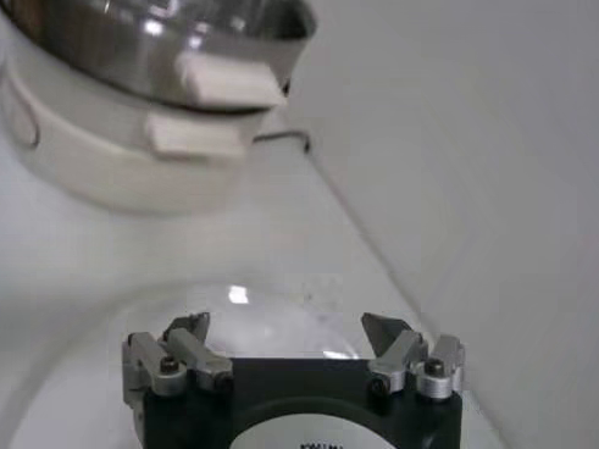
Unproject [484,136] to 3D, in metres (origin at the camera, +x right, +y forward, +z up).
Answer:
(0.197, 0.443, 0.095)

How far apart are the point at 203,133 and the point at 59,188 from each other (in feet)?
0.513

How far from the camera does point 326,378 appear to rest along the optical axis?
0.489 ft

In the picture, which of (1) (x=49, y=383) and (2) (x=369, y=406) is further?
(1) (x=49, y=383)

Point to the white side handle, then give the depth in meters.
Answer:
(229, 79), 0.316 meters

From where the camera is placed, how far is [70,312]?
311mm

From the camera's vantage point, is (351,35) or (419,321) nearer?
(419,321)

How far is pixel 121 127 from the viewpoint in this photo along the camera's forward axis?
1.121 feet

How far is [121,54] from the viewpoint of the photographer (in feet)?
0.969

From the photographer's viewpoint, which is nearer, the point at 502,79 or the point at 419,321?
the point at 502,79

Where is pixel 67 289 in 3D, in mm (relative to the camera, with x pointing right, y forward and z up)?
(-195, 321, -55)

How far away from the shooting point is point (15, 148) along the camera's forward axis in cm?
37.7

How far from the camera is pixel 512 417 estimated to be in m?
0.440

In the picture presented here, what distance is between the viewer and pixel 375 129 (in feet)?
1.886

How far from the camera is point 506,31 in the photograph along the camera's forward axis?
41.5 cm

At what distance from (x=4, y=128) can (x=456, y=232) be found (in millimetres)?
508

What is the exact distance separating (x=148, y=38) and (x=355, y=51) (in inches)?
15.01

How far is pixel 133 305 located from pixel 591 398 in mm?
418
